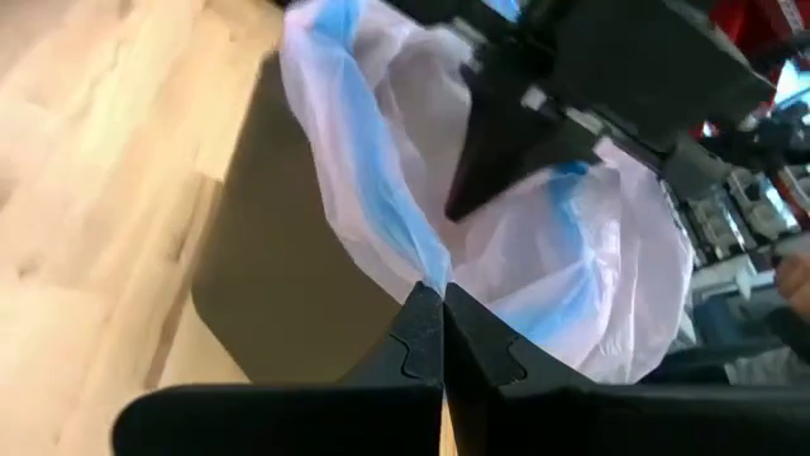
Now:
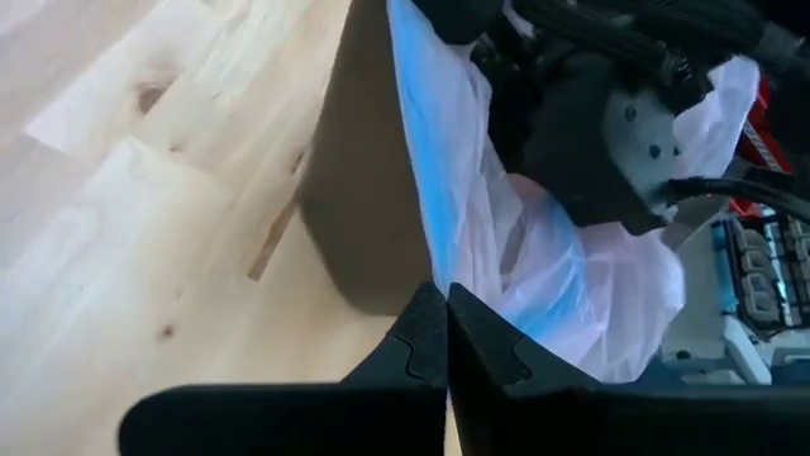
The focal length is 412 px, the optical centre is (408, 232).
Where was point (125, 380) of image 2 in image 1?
out of view
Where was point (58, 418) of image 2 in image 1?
out of view
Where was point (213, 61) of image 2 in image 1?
[57, 163]
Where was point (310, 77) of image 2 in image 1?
[178, 156]
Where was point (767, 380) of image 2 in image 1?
[688, 325]
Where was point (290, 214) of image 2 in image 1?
[181, 307]
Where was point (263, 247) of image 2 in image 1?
[156, 351]
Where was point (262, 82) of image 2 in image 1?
[122, 174]
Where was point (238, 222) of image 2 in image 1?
[120, 332]
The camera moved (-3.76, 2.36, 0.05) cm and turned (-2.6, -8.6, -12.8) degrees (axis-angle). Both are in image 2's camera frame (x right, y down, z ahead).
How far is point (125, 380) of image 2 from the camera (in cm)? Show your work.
In image 1: out of view, so can't triangulate
Depth ≈ 25.8 cm
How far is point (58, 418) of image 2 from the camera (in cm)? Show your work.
In image 1: out of view, so can't triangulate
Depth ≈ 23.5 cm
